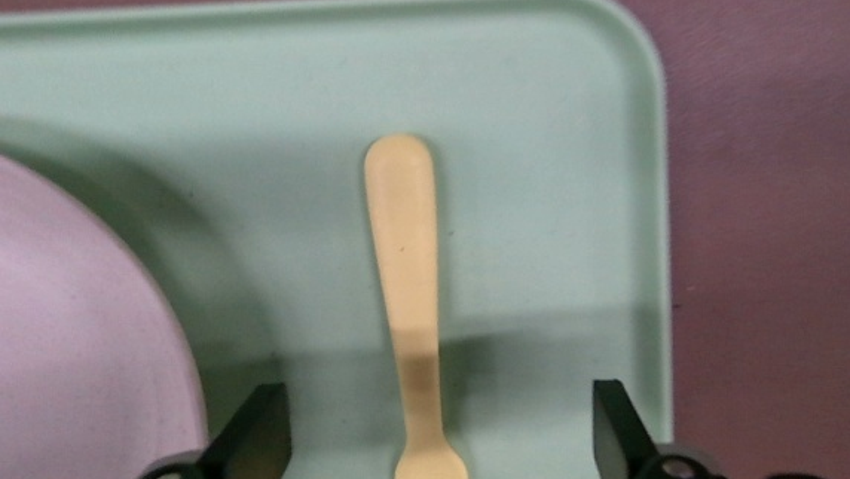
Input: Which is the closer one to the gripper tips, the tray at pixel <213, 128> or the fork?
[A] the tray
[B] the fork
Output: B
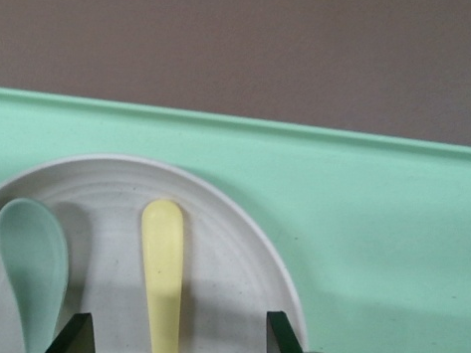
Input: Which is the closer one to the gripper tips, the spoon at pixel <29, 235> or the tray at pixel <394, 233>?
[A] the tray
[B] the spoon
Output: B
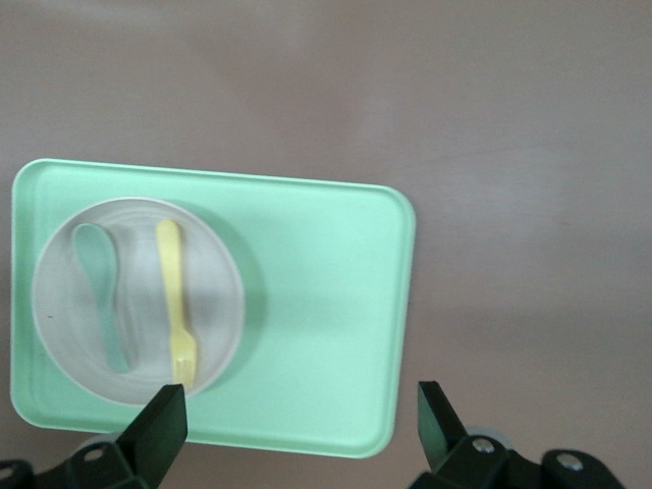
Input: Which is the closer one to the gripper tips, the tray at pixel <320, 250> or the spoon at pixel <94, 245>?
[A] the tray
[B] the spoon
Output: A
